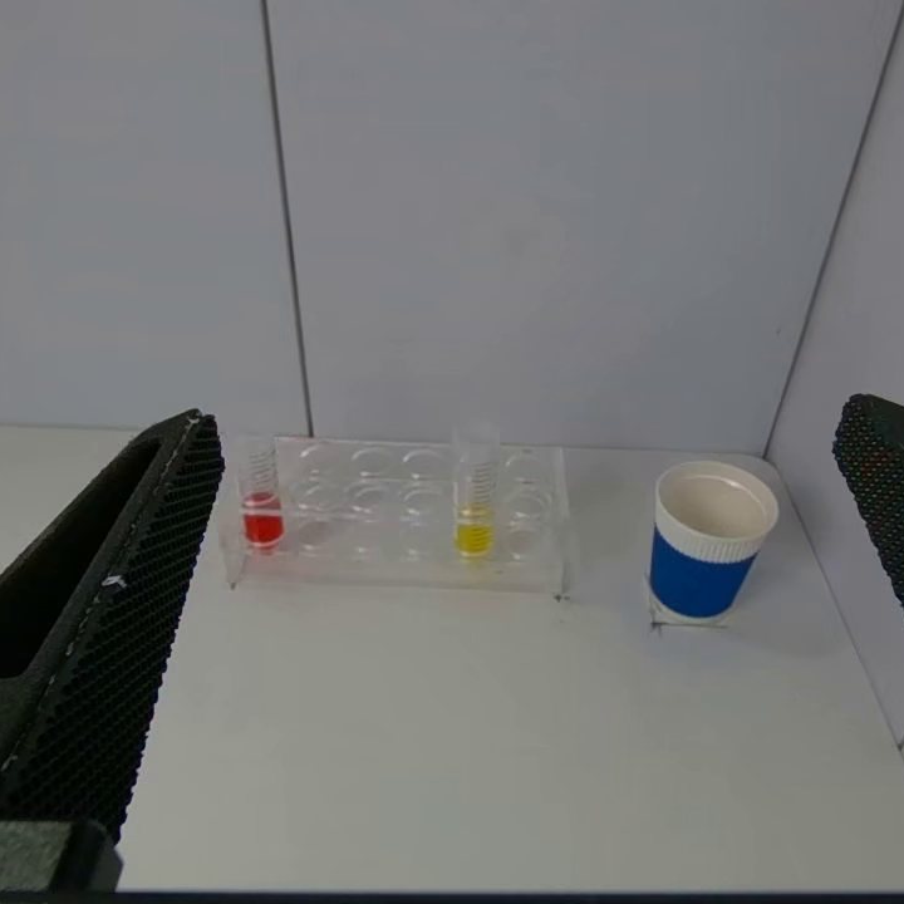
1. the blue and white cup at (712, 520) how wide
~6.6 cm
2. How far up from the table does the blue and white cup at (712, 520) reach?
~8.9 cm
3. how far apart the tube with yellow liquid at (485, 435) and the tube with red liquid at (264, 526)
~22.7 cm
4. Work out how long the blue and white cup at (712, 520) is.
~10.8 cm
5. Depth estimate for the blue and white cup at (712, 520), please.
~54.0 cm
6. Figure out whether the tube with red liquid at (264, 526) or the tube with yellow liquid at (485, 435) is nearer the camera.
the tube with red liquid
